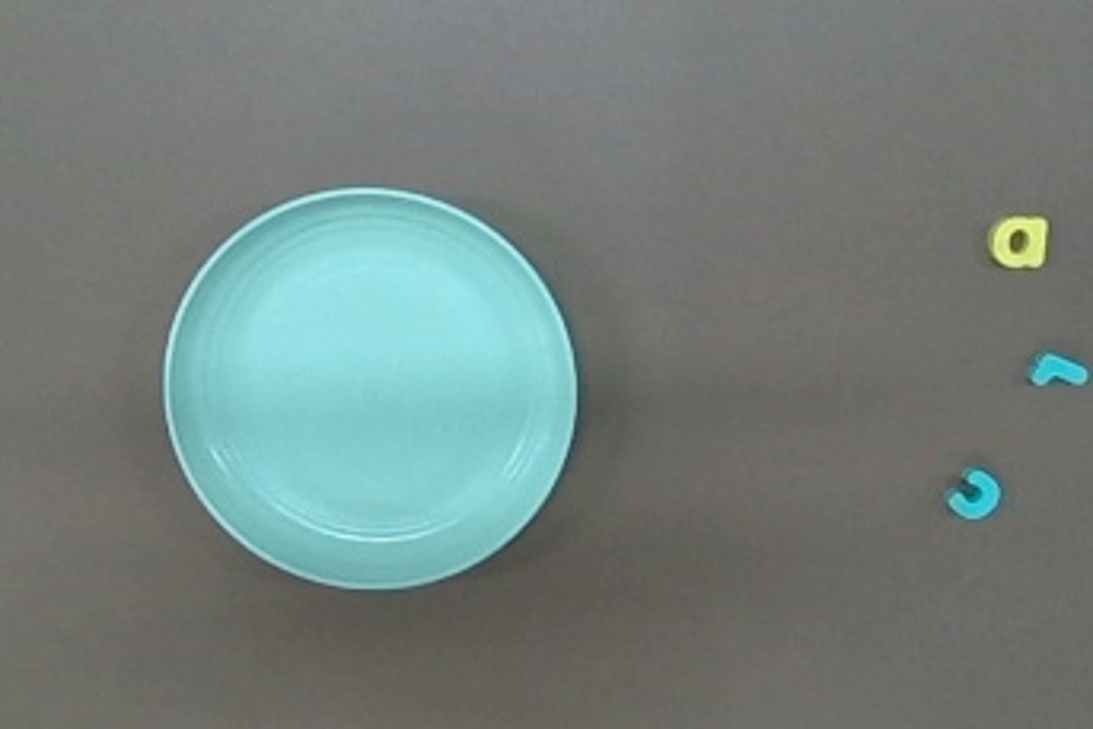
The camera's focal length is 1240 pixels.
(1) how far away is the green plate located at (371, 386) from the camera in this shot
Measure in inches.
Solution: I'd estimate 24.1 inches.
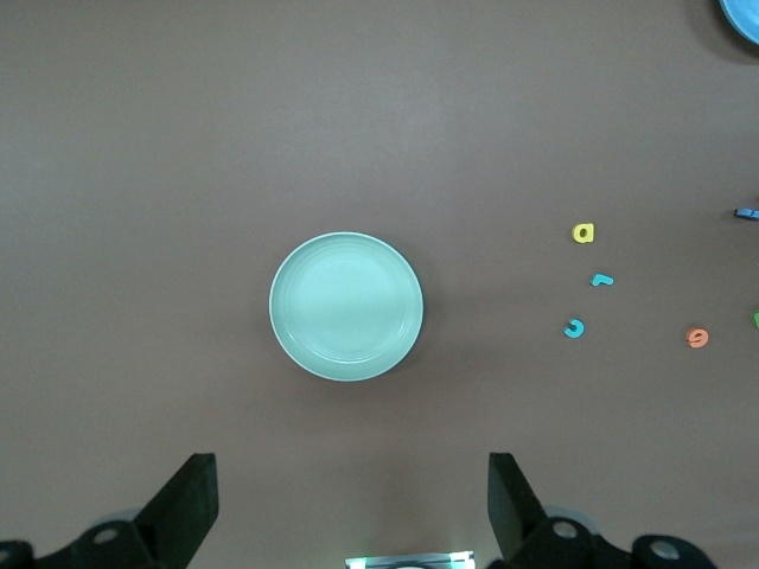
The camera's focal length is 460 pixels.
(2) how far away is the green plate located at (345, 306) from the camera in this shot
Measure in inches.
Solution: I'd estimate 24.1 inches.
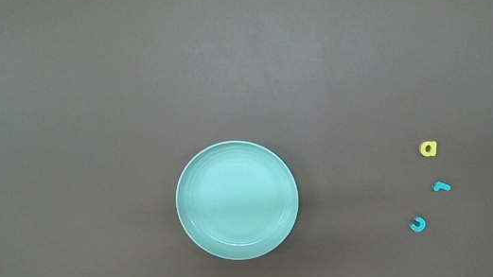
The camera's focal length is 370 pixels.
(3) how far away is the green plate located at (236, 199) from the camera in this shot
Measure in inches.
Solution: I'd estimate 24.1 inches.
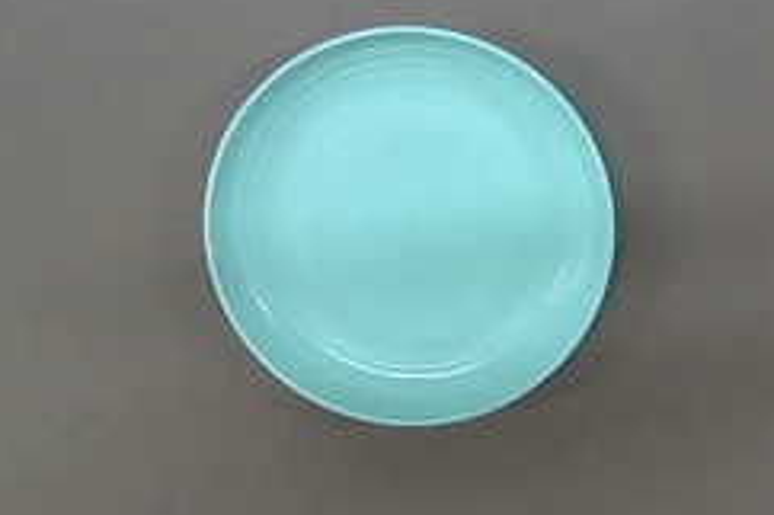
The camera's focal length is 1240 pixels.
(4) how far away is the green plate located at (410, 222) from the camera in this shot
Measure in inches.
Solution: I'd estimate 24.3 inches.
